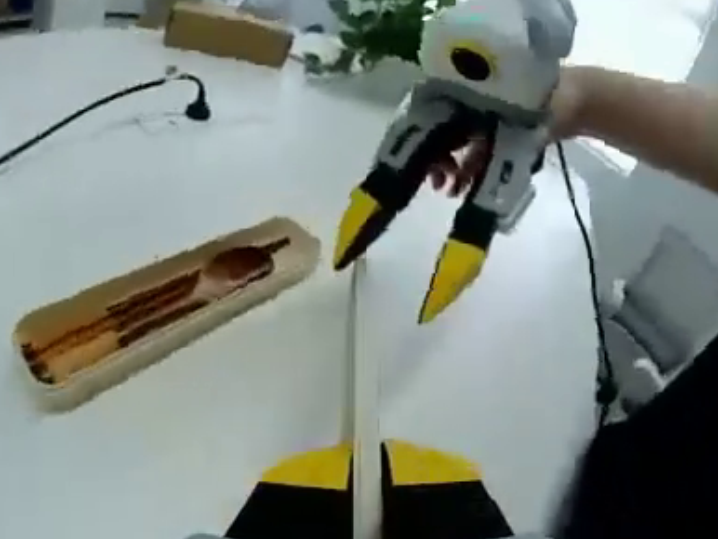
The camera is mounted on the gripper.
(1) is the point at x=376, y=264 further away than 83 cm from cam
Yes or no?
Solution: No.
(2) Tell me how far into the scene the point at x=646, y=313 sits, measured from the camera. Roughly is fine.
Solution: Close to 121 cm.
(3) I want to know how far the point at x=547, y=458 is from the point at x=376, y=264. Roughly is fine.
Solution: ~23 cm
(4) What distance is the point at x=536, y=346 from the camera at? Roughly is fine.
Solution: It's about 37 cm away.
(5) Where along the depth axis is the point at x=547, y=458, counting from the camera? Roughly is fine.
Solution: The camera is 26 cm from the point at x=547, y=458.
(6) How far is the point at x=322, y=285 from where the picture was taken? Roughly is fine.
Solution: Approximately 31 cm.
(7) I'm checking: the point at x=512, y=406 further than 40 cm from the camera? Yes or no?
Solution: No.
